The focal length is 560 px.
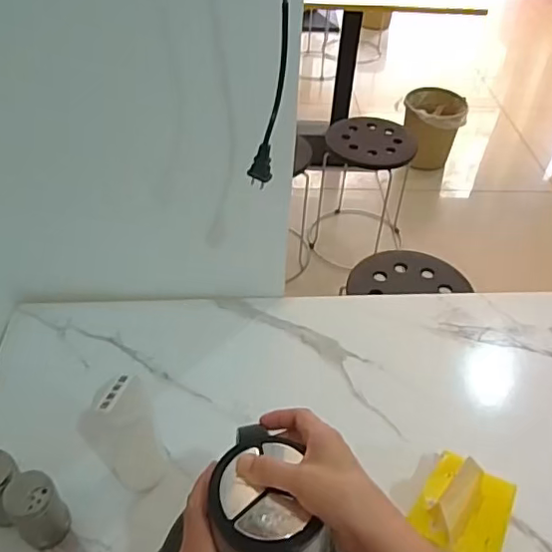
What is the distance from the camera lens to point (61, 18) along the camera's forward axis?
57.5 cm

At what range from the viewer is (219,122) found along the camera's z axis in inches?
27.52

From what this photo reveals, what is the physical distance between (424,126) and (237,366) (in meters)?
1.812

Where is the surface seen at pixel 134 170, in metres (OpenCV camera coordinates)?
(-0.182, -0.135, 0.715)

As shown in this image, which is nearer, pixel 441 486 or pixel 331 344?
pixel 441 486

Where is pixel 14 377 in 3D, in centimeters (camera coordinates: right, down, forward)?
(-36.1, 14.0, 76.9)

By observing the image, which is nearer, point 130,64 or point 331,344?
point 130,64

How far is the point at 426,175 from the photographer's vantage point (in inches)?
95.10

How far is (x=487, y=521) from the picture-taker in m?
0.614

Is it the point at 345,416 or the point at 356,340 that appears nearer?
the point at 345,416

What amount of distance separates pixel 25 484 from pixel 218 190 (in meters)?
0.421

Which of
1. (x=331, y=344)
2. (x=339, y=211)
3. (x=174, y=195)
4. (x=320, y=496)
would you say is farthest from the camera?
(x=339, y=211)

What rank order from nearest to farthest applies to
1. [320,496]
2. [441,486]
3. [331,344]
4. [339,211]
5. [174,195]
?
[320,496], [441,486], [174,195], [331,344], [339,211]

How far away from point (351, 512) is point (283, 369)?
466 mm

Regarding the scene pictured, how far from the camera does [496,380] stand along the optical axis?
0.806 meters

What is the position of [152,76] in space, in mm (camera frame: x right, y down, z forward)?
(-142, -231, 643)

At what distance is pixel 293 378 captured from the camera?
2.626 feet

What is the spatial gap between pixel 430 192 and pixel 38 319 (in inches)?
77.43

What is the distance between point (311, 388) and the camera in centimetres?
79.0

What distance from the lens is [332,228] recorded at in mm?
2203

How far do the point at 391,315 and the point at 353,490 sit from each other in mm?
551

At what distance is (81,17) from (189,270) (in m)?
0.358

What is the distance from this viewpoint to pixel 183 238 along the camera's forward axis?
788mm
